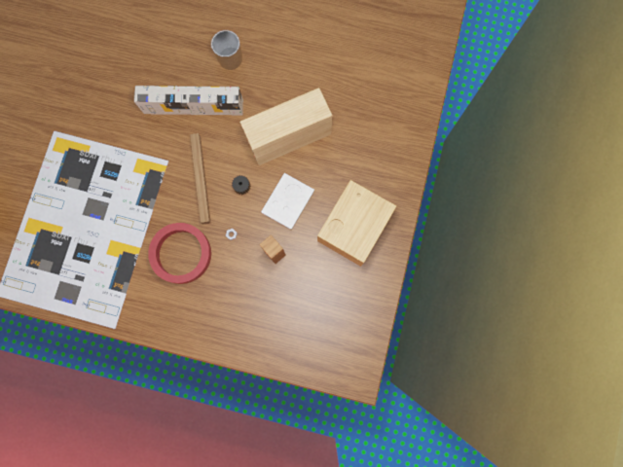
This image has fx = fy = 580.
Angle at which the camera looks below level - 81 deg
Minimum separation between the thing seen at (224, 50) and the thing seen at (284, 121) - 12.8 centimetres
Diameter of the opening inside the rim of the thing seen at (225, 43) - 4.4 centimetres
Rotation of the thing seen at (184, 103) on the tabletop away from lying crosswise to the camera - 1 deg
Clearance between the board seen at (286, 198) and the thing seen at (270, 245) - 3.2 centimetres
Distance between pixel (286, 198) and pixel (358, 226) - 13.9 centimetres
